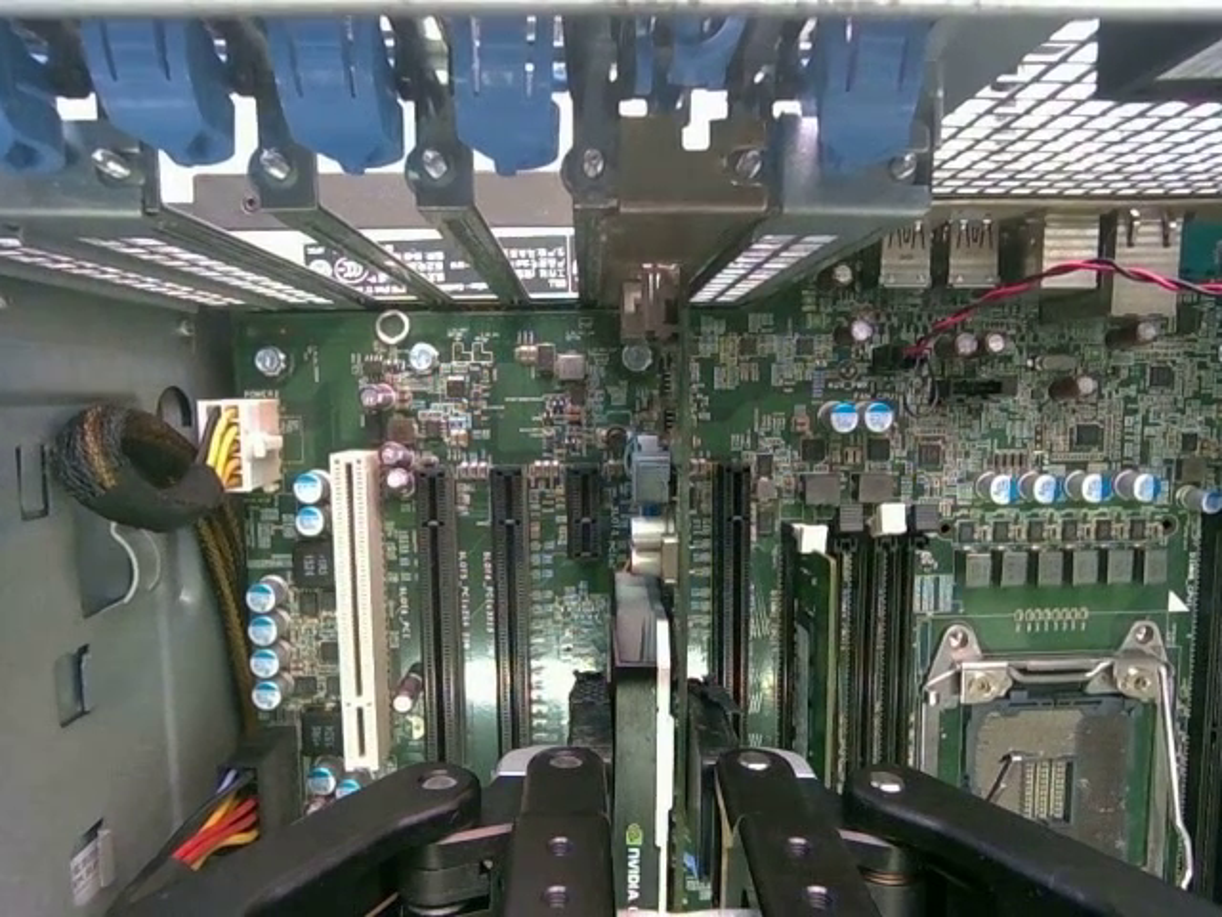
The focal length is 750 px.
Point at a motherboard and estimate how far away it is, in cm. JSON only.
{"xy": [923, 554], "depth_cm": 21.4}
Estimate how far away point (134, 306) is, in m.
0.172
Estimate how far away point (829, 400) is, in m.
0.210
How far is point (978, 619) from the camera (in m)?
0.217
